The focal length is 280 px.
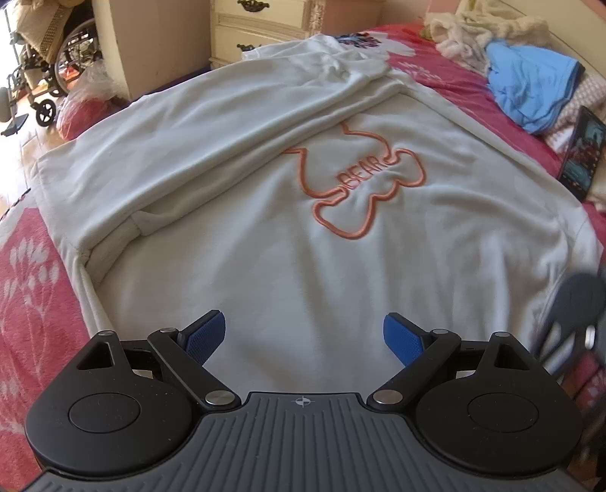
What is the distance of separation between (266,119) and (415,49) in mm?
477

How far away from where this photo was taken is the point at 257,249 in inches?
7.40

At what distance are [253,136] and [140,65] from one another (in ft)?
3.84

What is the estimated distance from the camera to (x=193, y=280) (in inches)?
6.75

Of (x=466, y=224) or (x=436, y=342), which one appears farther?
(x=466, y=224)

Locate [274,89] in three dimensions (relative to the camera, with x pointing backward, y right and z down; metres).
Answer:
(-0.282, -0.034, -0.180)

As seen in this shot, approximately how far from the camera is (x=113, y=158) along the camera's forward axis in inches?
8.09

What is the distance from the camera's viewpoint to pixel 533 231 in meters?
0.25

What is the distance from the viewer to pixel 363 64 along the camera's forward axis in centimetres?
32.8

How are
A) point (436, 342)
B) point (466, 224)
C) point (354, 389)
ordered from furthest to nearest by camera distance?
point (466, 224) → point (354, 389) → point (436, 342)

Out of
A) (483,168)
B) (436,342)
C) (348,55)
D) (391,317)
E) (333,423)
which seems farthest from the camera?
(348,55)

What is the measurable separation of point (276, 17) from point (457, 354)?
3.227 feet

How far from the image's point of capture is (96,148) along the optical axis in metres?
0.22

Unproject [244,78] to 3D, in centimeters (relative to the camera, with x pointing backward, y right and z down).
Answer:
(-28.9, -7.1, -20.4)

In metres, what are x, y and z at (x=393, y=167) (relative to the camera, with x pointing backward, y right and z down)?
(-0.247, 0.083, -0.076)

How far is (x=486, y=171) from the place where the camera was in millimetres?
274

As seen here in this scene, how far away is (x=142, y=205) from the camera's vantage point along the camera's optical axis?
0.581 feet

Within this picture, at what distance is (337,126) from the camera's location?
0.26 metres

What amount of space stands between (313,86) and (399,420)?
1.098ft

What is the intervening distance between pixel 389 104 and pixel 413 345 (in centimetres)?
29.8

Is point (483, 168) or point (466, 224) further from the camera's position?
point (483, 168)

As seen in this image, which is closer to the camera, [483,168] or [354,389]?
[354,389]

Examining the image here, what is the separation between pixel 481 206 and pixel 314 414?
10.79 inches
